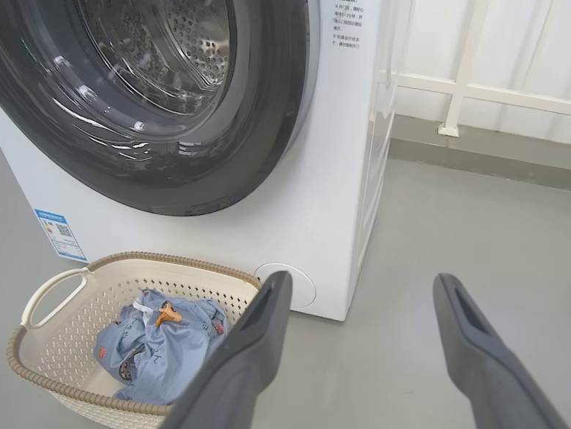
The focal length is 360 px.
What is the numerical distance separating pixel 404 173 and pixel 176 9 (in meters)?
0.77

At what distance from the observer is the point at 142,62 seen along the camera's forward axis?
0.52 metres

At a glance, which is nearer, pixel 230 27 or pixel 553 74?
pixel 230 27

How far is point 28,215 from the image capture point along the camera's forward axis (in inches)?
34.97

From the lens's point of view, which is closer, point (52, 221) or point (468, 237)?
point (52, 221)

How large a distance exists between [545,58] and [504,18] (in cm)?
17.1

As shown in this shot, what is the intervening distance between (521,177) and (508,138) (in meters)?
0.19

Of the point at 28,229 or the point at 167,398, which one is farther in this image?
the point at 28,229

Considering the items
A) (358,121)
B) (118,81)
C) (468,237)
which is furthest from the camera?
(468,237)

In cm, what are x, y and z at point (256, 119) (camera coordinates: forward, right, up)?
(39.2, -2.9, 9.9)

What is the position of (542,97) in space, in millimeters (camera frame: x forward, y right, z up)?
(985, 782, 362)

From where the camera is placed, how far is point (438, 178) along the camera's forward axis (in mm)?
1031

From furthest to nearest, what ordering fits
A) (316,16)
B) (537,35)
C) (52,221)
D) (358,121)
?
1. (537,35)
2. (52,221)
3. (358,121)
4. (316,16)

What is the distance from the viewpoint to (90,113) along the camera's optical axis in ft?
1.70

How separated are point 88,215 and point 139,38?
11.68 inches

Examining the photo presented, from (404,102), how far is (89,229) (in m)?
0.98

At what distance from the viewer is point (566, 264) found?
2.304 ft

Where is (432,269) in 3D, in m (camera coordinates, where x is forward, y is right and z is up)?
(0.706, 0.303, -0.115)

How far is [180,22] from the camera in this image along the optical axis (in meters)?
0.47

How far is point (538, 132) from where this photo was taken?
1.12 metres

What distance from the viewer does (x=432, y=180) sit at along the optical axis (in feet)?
3.33

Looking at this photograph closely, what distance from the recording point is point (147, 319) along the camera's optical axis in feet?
1.72

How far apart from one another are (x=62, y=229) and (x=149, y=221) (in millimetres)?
192
